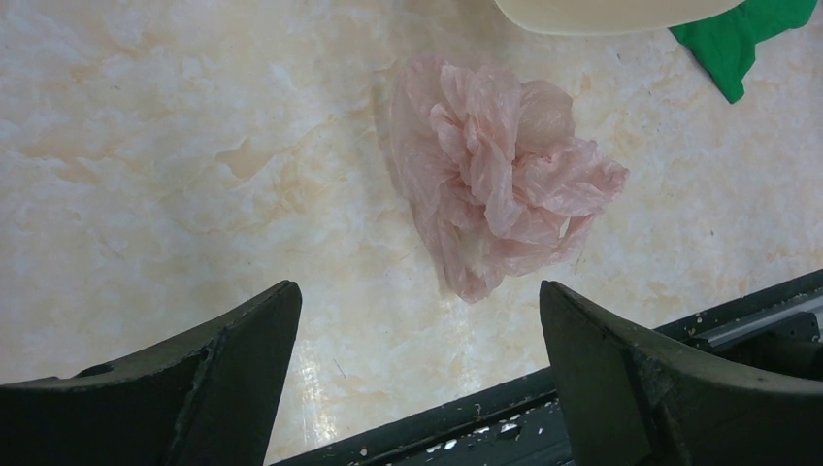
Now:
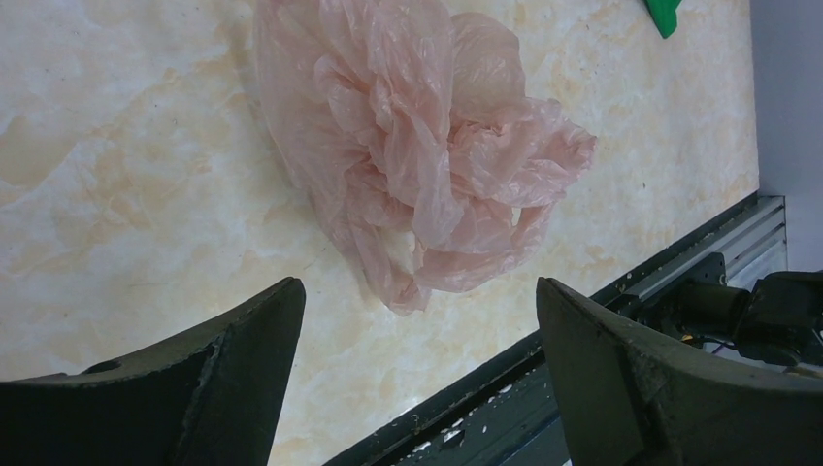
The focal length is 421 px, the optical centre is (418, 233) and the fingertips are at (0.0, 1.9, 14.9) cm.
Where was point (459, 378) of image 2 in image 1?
[519, 376]
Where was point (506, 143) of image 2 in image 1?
[554, 168]
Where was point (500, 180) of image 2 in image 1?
[547, 191]
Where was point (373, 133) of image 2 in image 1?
[463, 155]
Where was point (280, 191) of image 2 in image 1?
[391, 200]
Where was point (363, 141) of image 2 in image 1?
[456, 160]
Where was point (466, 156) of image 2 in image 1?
[524, 174]
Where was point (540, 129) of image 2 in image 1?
[579, 159]
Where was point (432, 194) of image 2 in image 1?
[499, 190]
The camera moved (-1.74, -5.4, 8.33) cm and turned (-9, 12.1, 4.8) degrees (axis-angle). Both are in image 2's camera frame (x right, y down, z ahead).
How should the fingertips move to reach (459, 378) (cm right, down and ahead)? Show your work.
In image 1: (519, 376)
Lens distortion: small
Corrected for the turn = (519, 376) rotated by (9, -12.1, -4.8) degrees = (434, 298)
Shift in y = 298 - 378 = -80 px
Pixels from centre = 298 - 233 = 65 px
Depth = (focal length × move down - pixels from centre × move ahead) / shift = (421 × (-5.4) - 65 × 8.33) / (-80) = (-2273.4 - 541.45) / (-80) = -2814.85 / (-80) = 35.2 cm
Right of the camera = (x - centre x) × depth / focal length = (459 - 418) × 35.2 / 421 = 3.4 cm
Down from the camera = (y - centre y) × depth / focal length = (378 - 233) × 35.2 / 421 = 12.1 cm
Offset = (right, down, depth) - fingertips = (3.4, 12.1, 35.2) - (0.0, 1.9, 14.9) = (3.4, 10.2, 20.3) cm
Between the fingers? no
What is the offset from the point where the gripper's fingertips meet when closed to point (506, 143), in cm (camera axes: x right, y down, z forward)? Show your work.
In image 1: (554, 168)
Lens distortion: small
Corrected for the turn = (554, 168) rotated by (9, -12.1, -4.8) degrees = (455, 95)
Shift in x = 455 - 506 = -51 px
Pixels from centre = 455 - 418 = 37 px
Depth = (focal length × move right - pixels from centre × move ahead) / shift = (421 × (-1.74) - 37 × 8.33) / (-51) = (-732.54 - 308.21) / (-51) = -1040.75 / (-51) = 20.4 cm
Right of the camera = (x - centre x) × depth / focal length = (506 - 418) × 20.4 / 421 = 4.3 cm
Down from the camera = (y - centre y) × depth / focal length = (143 - 233) × 20.4 / 421 = -4.4 cm
Offset = (right, down, depth) - fingertips = (4.3, -4.4, 20.4) - (0.0, 1.9, 14.9) = (4.3, -6.3, 5.5) cm
Between the fingers? no
